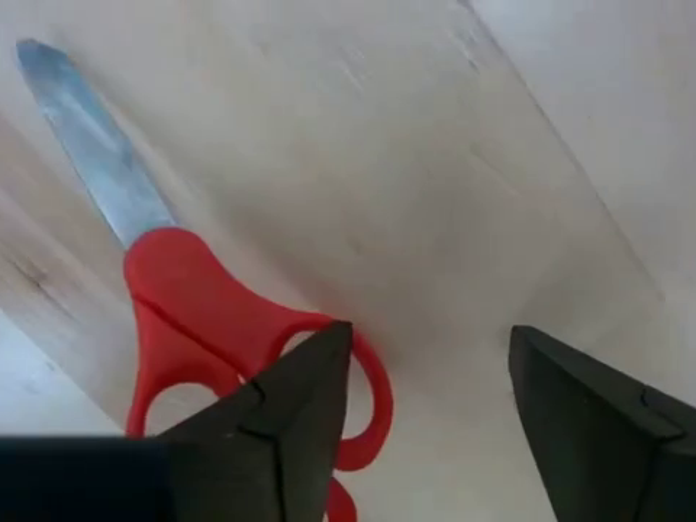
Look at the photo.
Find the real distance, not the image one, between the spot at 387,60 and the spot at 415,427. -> 8.2 centimeters
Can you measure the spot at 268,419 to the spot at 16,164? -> 8.5 centimeters
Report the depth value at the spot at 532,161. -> 9.1 centimeters
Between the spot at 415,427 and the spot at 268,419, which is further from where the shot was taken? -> the spot at 415,427
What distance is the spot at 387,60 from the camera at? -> 9.0 centimeters
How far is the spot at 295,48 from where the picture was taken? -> 9.2 centimeters
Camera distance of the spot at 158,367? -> 10.4 centimeters
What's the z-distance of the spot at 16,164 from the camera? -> 10.7 centimeters
